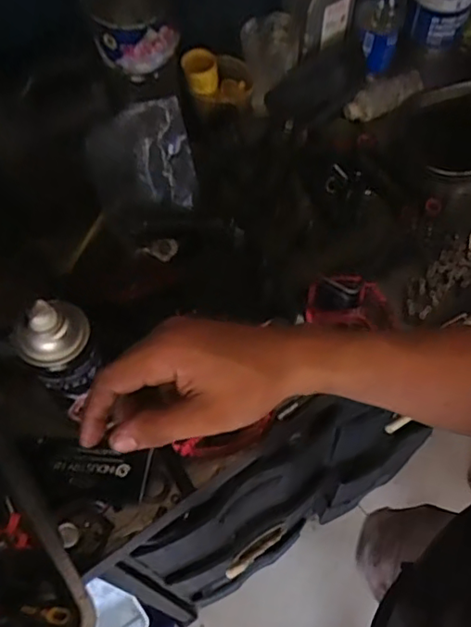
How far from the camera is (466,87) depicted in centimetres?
85.0

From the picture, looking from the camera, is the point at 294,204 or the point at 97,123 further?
the point at 294,204

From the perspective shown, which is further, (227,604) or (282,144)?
(227,604)

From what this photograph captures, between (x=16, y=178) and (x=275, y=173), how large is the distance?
290 mm

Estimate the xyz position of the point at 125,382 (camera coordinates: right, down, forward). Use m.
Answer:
(-0.066, 0.046, 0.366)

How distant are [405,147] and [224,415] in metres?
0.568

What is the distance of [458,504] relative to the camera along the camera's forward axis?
1.353 meters

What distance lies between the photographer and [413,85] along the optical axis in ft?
2.818

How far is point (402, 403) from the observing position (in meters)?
0.416

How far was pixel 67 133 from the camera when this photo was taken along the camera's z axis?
660mm

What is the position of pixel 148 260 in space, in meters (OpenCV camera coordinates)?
(-0.097, -0.051, 0.731)

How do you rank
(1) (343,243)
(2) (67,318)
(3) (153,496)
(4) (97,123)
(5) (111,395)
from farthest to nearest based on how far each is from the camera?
(1) (343,243)
(4) (97,123)
(3) (153,496)
(2) (67,318)
(5) (111,395)

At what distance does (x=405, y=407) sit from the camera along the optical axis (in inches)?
16.53

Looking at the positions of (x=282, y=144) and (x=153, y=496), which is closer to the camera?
(x=153, y=496)

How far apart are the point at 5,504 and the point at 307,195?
49.7 centimetres

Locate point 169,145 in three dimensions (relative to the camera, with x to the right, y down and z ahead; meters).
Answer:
(-0.067, -0.169, 0.708)

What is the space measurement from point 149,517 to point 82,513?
68mm

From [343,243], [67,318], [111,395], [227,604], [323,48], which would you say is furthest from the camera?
[227,604]

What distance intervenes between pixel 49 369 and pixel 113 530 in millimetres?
180

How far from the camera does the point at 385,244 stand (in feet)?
2.435

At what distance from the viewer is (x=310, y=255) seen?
0.733 meters

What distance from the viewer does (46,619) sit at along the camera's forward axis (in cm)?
44.7

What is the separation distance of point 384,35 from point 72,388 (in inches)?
24.36
